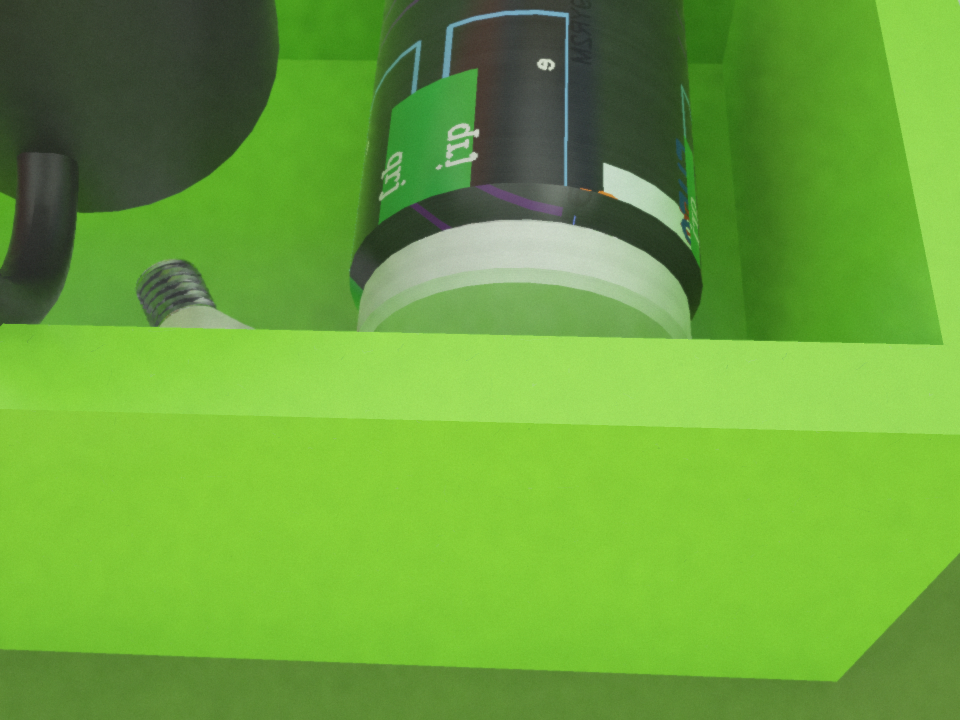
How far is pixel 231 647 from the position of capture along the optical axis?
0.24m

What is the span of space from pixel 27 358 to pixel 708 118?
22.9 centimetres

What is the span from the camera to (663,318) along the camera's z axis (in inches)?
8.56

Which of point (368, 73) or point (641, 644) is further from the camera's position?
point (368, 73)

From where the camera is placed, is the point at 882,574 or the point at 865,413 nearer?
the point at 865,413

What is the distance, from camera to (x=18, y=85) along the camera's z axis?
0.16m

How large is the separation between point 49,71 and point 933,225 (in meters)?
0.13

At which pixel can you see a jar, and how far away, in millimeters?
[529,172], 214 millimeters

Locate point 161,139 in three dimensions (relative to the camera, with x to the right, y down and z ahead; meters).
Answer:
(-0.056, -0.038, 0.191)

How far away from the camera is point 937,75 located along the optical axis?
172mm

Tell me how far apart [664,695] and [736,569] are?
69 mm

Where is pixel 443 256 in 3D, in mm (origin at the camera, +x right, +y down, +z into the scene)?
(-7, -20, 213)

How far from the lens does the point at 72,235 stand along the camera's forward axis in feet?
0.61

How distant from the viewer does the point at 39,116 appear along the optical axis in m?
0.17

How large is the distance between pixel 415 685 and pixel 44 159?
136 mm

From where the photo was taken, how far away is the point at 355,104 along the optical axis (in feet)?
1.09

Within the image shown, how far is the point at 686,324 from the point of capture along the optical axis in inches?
8.92

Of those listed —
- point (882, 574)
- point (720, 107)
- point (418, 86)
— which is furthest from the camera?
point (720, 107)
